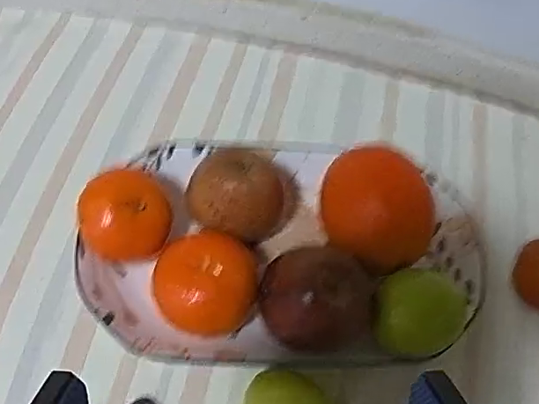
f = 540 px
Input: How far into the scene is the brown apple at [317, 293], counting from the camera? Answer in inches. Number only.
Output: 11.6
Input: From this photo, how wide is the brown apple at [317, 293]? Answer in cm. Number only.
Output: 6.7
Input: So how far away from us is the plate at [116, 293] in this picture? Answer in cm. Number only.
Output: 34.2
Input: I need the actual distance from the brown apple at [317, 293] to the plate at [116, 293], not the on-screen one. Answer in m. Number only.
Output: 0.132
